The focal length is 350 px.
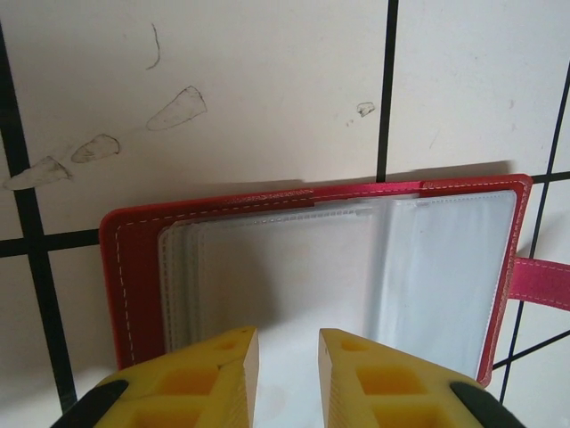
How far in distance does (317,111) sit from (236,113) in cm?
2.5

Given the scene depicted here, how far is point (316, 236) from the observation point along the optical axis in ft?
0.340

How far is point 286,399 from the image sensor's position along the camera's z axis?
0.114 metres

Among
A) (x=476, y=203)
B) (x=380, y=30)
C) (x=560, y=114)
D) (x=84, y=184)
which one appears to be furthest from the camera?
(x=560, y=114)

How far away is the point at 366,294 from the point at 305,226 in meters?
0.036

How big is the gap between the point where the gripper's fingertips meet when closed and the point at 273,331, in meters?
0.012

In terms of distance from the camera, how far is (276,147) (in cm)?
10.0

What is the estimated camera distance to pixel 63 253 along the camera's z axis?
0.083 meters

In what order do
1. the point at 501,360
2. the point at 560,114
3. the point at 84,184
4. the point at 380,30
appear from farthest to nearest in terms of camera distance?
the point at 501,360
the point at 560,114
the point at 380,30
the point at 84,184

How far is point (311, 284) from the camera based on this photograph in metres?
0.107

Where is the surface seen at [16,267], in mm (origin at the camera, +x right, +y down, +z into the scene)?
(-61, 12, 80)

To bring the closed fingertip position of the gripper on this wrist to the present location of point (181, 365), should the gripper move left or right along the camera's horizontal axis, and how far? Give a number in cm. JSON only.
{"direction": "left", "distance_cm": 2.2}

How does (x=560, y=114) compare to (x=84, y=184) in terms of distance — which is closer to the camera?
(x=84, y=184)

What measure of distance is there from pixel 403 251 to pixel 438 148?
0.040 metres

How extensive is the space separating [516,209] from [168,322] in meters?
0.138

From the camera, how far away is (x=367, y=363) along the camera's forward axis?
70 millimetres

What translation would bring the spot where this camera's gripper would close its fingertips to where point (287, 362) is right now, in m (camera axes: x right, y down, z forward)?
(0.000, 0.012, 0.017)

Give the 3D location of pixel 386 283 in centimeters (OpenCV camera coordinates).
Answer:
(3.6, 2.3, 12.2)

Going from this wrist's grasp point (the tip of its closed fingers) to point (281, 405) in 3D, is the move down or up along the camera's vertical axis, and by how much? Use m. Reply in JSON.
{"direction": "down", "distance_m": 0.027}

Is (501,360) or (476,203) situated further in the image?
(501,360)

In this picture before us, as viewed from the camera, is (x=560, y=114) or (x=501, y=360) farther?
(x=501, y=360)

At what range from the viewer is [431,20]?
11.2 centimetres

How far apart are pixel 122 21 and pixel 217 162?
3.8 cm

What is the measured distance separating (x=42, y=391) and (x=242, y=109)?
89 mm

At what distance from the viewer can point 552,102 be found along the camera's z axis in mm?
150

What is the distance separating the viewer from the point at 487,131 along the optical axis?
0.448 feet

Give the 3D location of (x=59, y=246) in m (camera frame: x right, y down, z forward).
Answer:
(-0.053, 0.007, 0.082)
